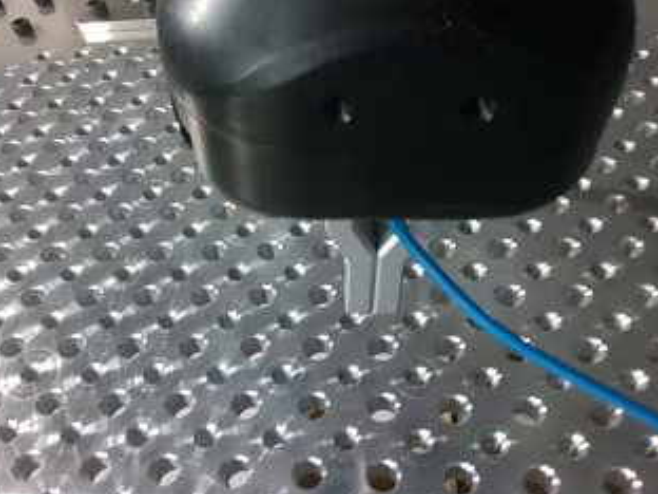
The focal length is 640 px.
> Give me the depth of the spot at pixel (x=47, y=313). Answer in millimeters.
That's 217 mm.
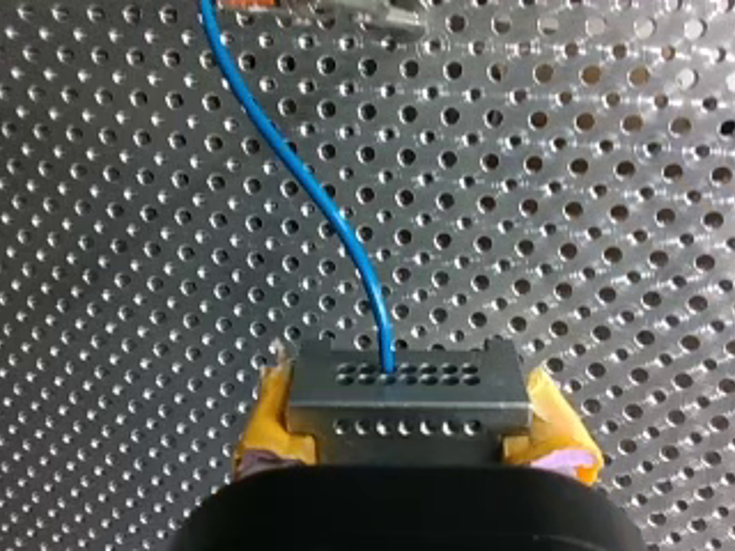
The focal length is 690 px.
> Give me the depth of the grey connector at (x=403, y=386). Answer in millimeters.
That's 128 mm.
